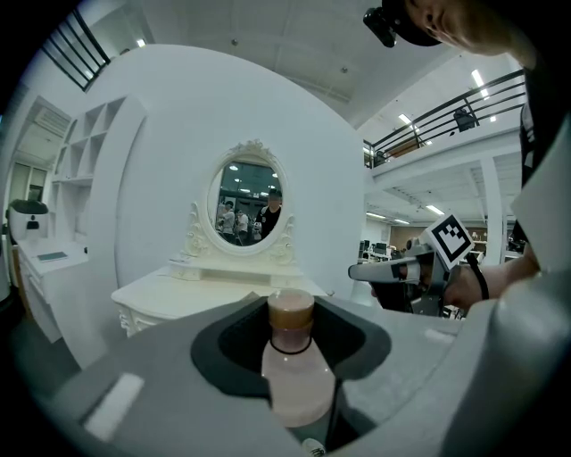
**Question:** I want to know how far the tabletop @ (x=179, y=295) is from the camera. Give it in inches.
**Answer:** 17.0 inches

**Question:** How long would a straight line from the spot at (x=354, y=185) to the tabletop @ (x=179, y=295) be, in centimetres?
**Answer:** 129.3 centimetres

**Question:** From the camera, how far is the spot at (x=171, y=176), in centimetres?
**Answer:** 65.0 centimetres

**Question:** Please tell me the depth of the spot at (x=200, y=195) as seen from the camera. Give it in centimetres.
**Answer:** 68.1 centimetres

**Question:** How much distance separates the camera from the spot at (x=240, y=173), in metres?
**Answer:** 0.776 metres

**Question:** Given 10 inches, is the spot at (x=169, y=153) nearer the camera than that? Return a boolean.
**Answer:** false

